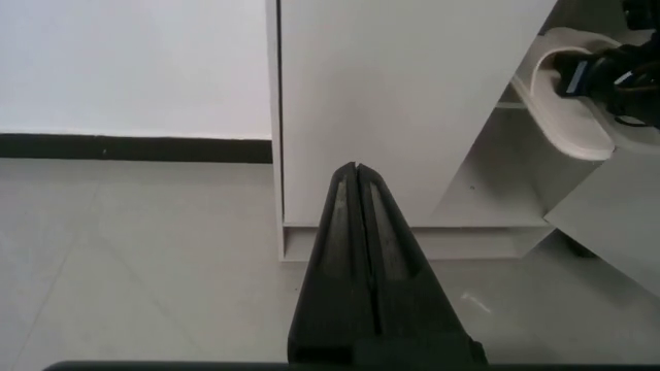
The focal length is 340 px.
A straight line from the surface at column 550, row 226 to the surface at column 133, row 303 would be 0.844 m long.
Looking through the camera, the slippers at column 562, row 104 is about 0.428 m away.
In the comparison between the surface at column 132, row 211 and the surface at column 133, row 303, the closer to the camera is the surface at column 133, row 303.
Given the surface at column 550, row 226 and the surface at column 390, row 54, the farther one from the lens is the surface at column 550, row 226.
